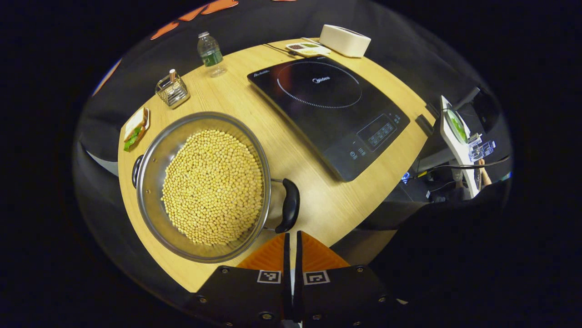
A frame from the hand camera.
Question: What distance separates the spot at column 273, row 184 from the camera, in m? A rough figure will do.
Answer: 0.24

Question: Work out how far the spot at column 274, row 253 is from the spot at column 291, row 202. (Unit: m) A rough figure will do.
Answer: 0.09

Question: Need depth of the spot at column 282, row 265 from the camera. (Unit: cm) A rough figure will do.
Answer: 8

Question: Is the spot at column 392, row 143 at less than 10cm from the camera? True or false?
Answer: False

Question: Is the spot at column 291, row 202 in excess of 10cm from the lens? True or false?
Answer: True

